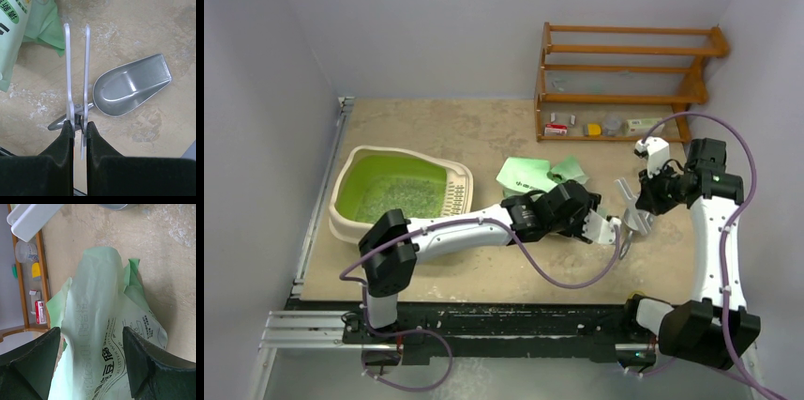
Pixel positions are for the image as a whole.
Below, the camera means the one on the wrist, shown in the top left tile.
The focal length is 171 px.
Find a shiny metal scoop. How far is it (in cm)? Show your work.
Pixel: (131, 91)
Edges: (118, 66), (137, 106)
Span in pixels = √((137 − 118)² + (106 − 66)²) = 44 px
Real span ≈ 7.8 cm
Distance from the camera = focal length × real span ÷ span in pixels = 171 × 7.8 ÷ 44 = 30.3 cm
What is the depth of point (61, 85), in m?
0.326
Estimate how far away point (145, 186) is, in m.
0.031
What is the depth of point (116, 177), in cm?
3.2
